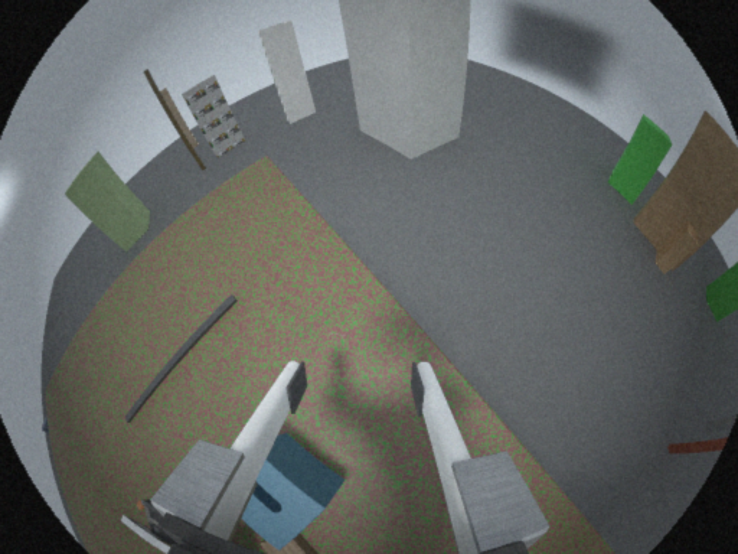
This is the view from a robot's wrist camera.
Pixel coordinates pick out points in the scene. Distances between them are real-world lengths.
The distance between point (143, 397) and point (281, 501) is 10 inches.
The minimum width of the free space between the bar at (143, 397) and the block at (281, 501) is 6 inches.
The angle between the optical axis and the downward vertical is 28 degrees.
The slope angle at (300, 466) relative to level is 90 degrees.
